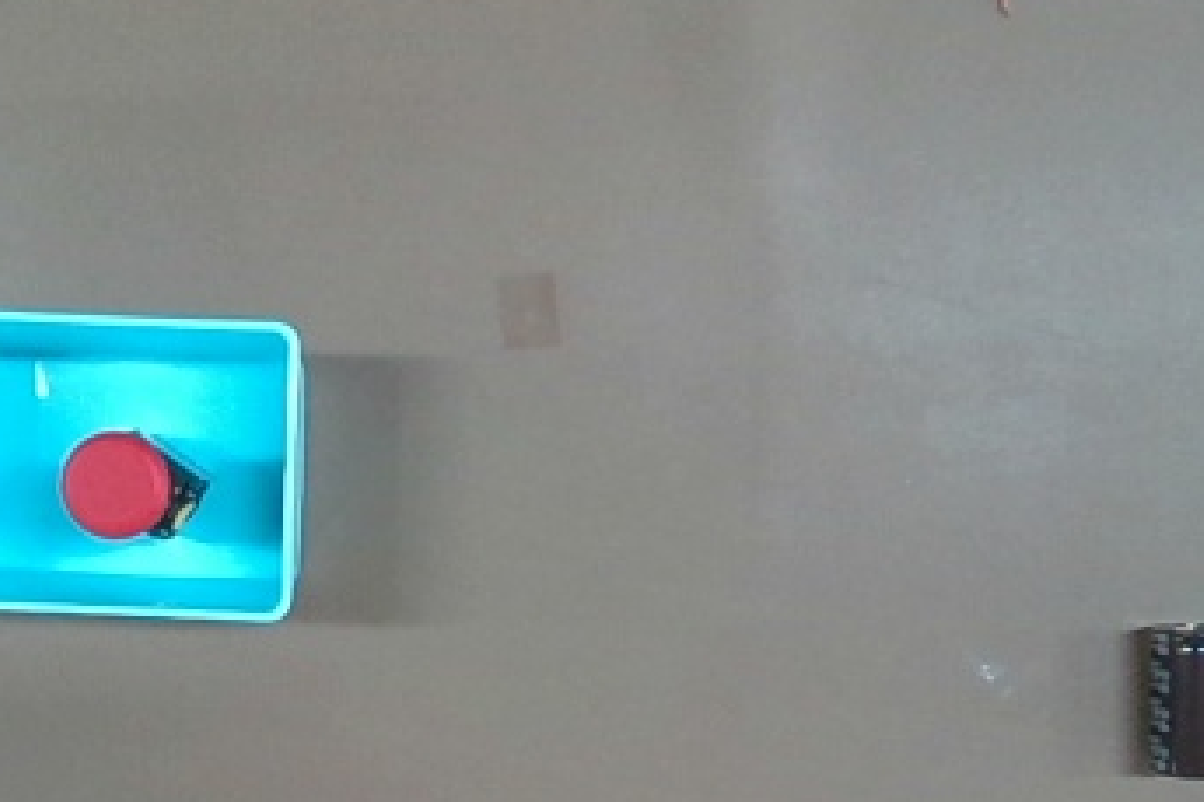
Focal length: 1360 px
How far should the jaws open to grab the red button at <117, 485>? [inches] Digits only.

1.5

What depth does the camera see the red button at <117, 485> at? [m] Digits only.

0.481

